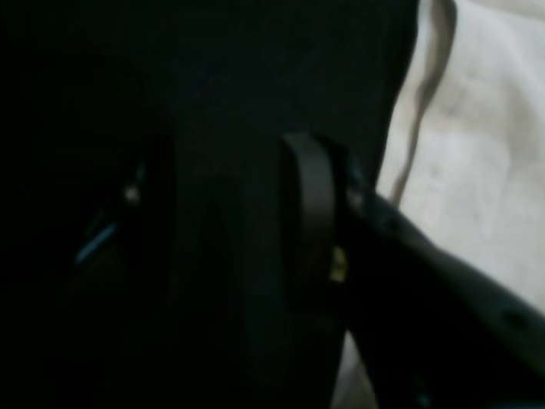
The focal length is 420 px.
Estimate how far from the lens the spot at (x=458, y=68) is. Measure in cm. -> 15.0
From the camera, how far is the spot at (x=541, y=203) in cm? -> 16.0
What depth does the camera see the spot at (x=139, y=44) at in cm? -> 13.8
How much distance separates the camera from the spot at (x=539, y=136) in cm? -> 15.4
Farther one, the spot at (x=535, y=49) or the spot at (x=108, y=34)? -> spot at (x=535, y=49)
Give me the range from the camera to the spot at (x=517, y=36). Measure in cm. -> 16.3
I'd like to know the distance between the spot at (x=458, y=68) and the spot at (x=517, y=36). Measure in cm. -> 3.4
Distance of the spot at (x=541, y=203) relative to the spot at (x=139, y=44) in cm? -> 15.5
